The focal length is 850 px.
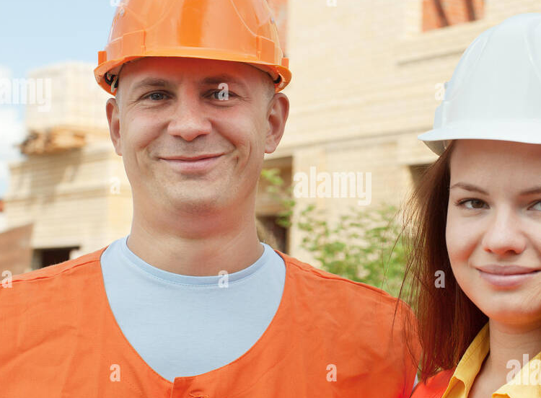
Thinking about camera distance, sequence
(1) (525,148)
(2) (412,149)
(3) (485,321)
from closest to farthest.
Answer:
(1) (525,148) → (3) (485,321) → (2) (412,149)

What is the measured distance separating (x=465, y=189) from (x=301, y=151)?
31.4 ft

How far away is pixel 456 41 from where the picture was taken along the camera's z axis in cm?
967

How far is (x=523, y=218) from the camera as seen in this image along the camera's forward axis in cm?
192

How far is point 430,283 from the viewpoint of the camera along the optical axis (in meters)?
2.41

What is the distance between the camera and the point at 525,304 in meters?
1.94

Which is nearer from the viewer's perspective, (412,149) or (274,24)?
(274,24)

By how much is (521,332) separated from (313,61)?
9841 millimetres

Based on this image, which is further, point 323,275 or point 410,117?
point 410,117

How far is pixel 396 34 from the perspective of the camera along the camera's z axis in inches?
412

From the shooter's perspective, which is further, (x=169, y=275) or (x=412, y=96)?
(x=412, y=96)

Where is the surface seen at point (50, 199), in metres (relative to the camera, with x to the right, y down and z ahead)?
(-4.12, 0.01, 16.39)

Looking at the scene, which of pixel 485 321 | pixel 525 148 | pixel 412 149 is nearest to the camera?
pixel 525 148

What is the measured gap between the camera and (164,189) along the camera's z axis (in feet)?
7.90

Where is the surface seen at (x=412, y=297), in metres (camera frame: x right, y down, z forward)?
(0.46, 0.32, 2.72)

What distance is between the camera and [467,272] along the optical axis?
202cm

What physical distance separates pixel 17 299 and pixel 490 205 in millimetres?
1321

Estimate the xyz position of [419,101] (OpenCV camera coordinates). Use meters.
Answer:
(1.77, -1.17, 10.09)

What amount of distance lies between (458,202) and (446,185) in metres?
0.28

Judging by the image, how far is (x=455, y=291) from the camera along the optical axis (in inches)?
92.3

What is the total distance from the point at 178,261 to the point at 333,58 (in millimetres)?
9218

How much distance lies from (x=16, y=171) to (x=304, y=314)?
1612 cm

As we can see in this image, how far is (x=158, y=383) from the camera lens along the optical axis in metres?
2.24
